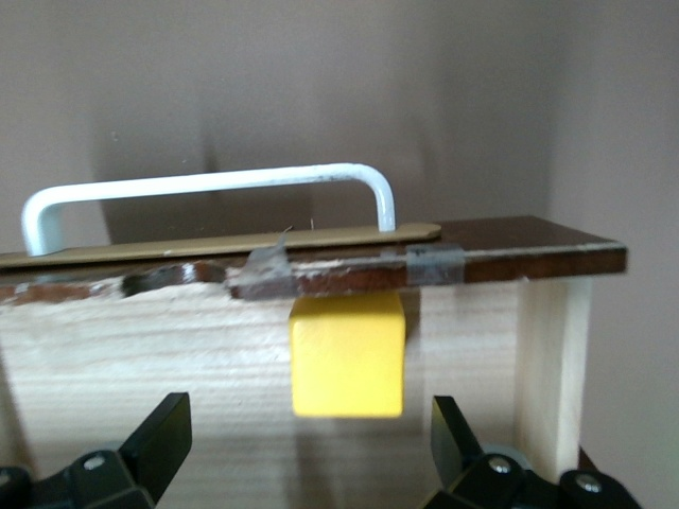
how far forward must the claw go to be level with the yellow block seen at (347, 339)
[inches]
0.8 in
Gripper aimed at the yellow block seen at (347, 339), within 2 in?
Yep
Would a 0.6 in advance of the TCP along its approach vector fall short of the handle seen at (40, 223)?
Yep
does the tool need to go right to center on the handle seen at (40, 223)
Nope
